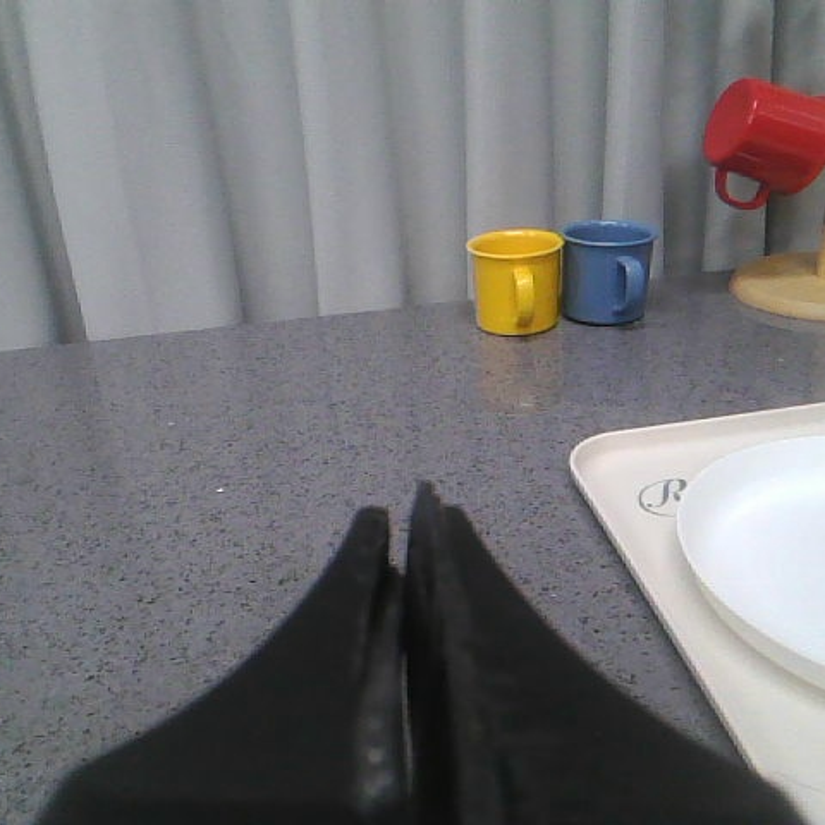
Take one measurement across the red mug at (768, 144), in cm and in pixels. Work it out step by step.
Physical size ≈ 9.1 cm
Edges: (753, 208), (783, 86)
Size in pixels = √((783 - 753)² + (208 - 86)²) = 126 px
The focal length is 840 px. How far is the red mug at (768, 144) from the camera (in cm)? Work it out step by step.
Distance from the camera = focal length × physical size / size in pixels = 840 × 9.1 / 126 = 60.7 cm
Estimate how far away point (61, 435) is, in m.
0.563
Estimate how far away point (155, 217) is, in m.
0.693
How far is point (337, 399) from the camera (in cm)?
58.8
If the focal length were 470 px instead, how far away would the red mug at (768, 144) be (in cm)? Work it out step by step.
Distance from the camera = focal length × physical size / size in pixels = 470 × 9.1 / 126 = 33.9 cm
